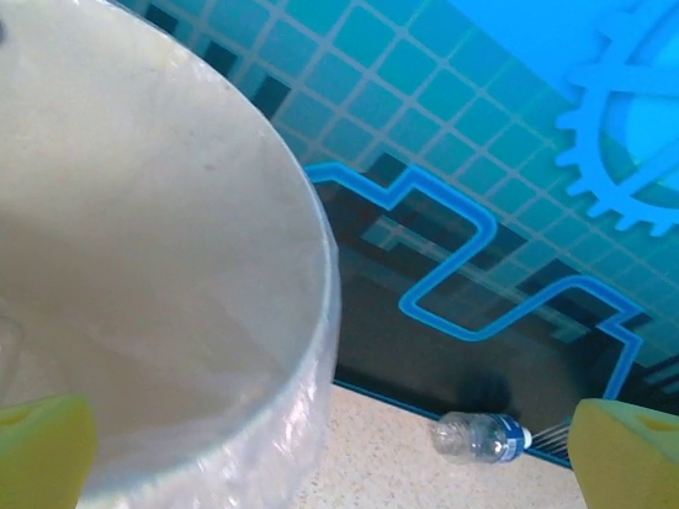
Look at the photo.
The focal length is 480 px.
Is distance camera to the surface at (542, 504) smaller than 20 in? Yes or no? No
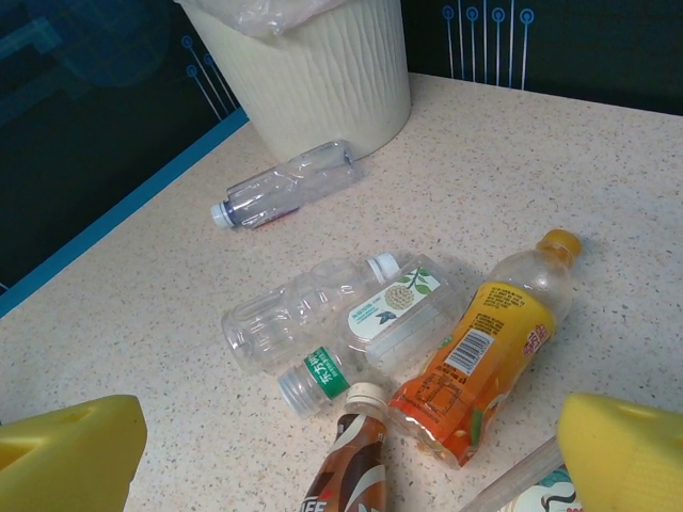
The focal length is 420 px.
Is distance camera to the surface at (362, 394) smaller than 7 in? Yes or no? No
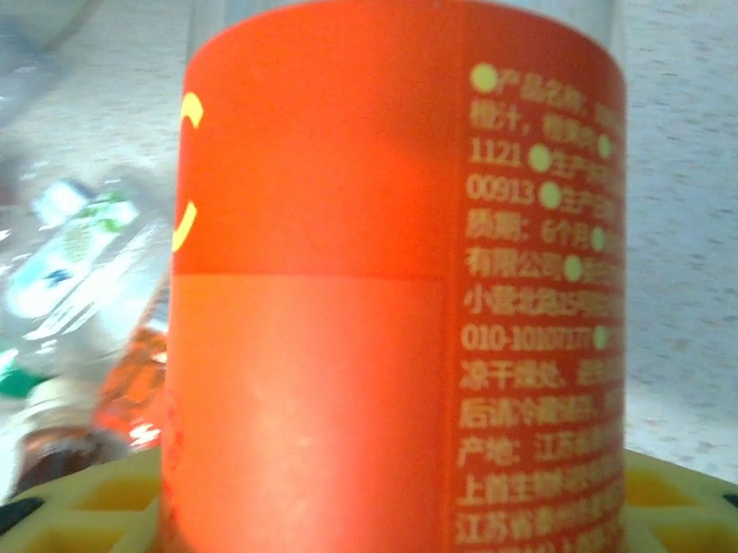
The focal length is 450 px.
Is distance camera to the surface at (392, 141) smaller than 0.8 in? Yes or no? No
